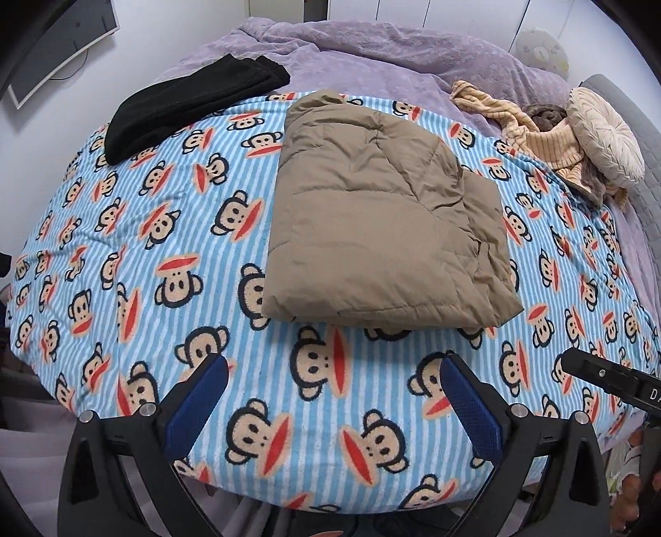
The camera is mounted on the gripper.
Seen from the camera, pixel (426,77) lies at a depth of 60.0 cm.
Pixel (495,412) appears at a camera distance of 6.6 cm.
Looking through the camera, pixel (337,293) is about 21.0 cm away.
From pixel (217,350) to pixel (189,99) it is 53.7 cm.
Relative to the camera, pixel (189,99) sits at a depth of 39.1 cm.
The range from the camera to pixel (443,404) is 25.7 cm.
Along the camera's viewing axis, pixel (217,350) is 27.3 cm out.
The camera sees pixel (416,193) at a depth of 25.7 cm.
